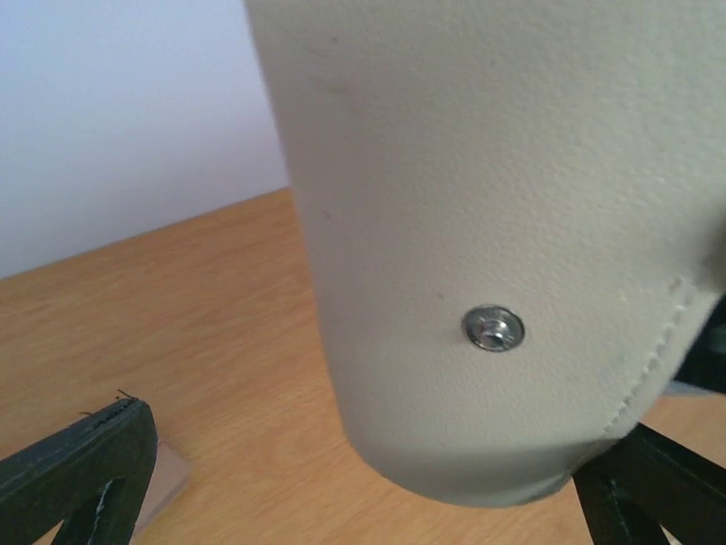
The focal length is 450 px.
Is the point at 287,332 less than 93 centimetres away from where the picture was taken?
(A) No
(B) Yes
B
Determine the additional camera distance of the point at 712,403 over the metal stud seen at 494,329.
(A) 15.8 centimetres
(B) 43.4 centimetres
(C) 26.2 centimetres
(D) 72.0 centimetres
B
Based on this photo, what's the distance between the point at 440,374 and the metal stud seen at 494,329?
1.5 centimetres
The point at 241,136 vs the point at 663,189, which is nearer the lens?
(A) the point at 663,189
(B) the point at 241,136
A
whats closer to the camera the point at 266,250 or the holder seen at 477,170
(A) the holder seen at 477,170
(B) the point at 266,250
A
I need to know which of the point at 440,374 and the point at 128,144 is farther from the camera.
(A) the point at 440,374
(B) the point at 128,144
B
Give the 3D distance separating the holder seen at 477,170 and the point at 128,144.
(A) 34.0 centimetres
(B) 54.1 centimetres
(C) 13.3 centimetres
(D) 21.3 centimetres
B
The point at 663,189 and the point at 241,136: distance?
(A) 59.0 centimetres
(B) 121.4 centimetres
A
